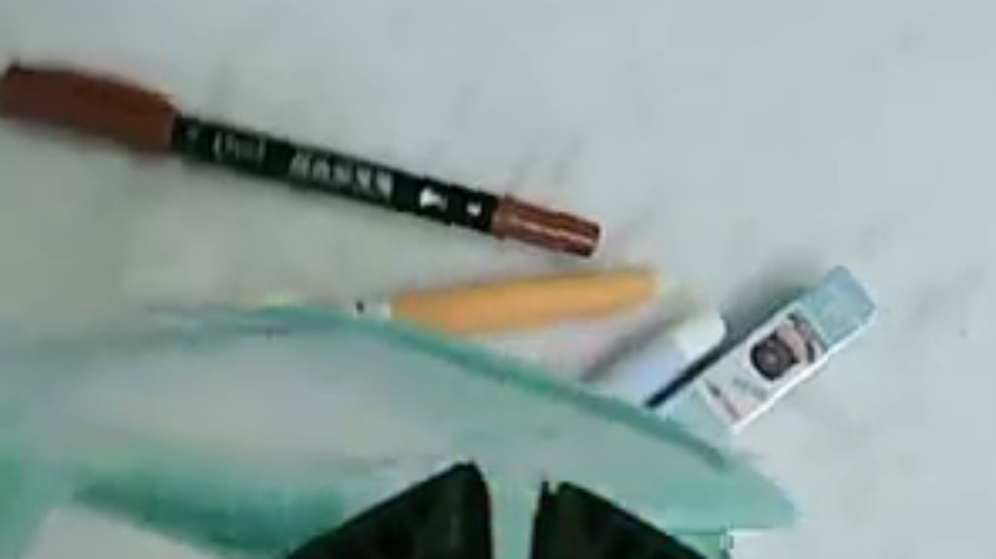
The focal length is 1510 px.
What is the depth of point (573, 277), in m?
0.36
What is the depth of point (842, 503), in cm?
35.6
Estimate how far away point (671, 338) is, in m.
0.36
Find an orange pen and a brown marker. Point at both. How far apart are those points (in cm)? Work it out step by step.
Orange pen: pixel (523, 301), depth ≈ 35.2 cm
Brown marker: pixel (294, 166), depth ≈ 34.7 cm
Difference across the image ≈ 6.1 cm
Depth difference = 35.2 − 34.7 = 0.5 cm
Straight-line distance = √(difference across the image² + depth difference²) = √(6.1² + 0.5²) = 6.1 cm
